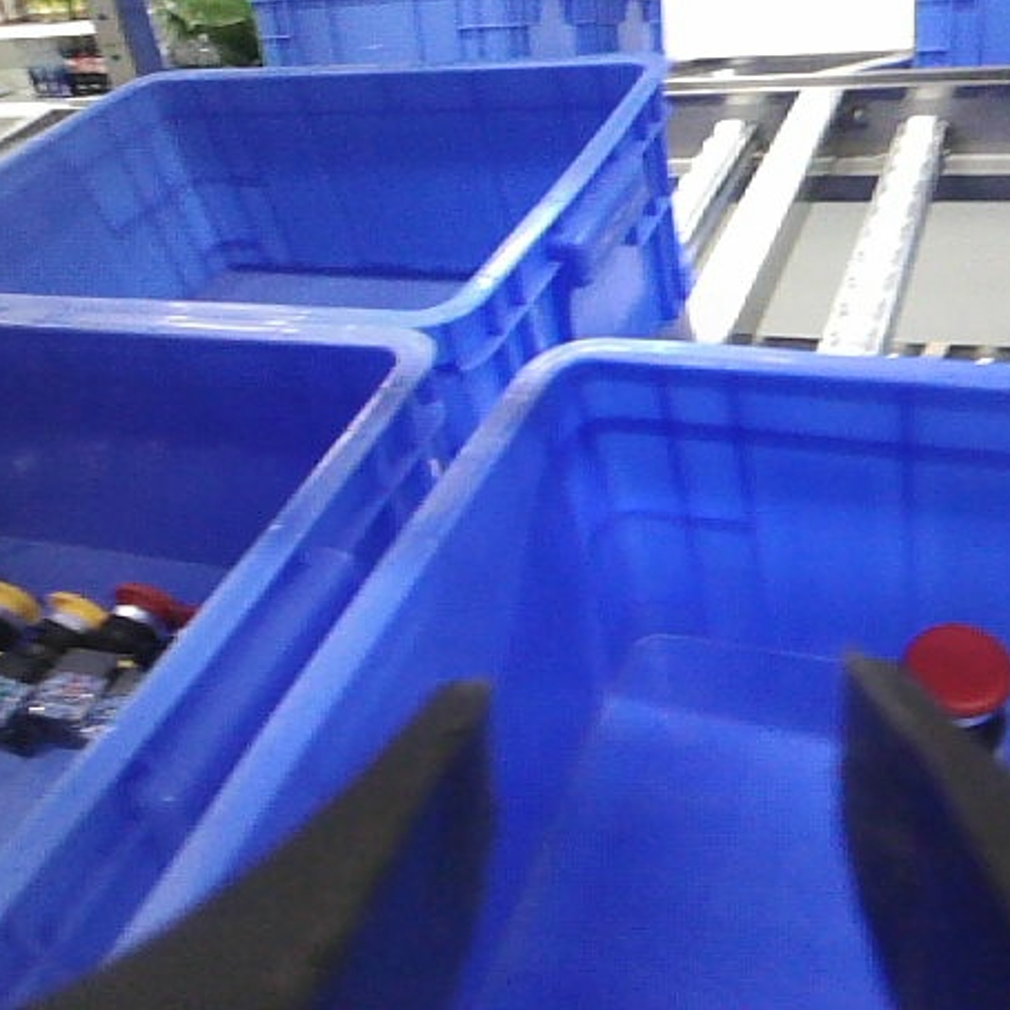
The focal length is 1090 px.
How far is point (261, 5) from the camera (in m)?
1.539
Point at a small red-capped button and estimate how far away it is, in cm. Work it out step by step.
Position in the image: (957, 664)
Edges: (928, 631), (1001, 704)
Size in the image = sqrt((1001 - 928)**2 + (704 - 631)**2) = 103 px
True size ~ 3.6 cm
Depth = focal length * true size / size in the image = 1090 * 3.6 / 103 = 38.1 cm
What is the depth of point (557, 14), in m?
1.577
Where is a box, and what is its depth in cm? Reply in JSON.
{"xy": [997, 3], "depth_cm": 129.7}
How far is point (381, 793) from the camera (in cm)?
8.8
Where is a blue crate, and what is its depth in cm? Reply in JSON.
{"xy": [657, 548], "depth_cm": 48.3}
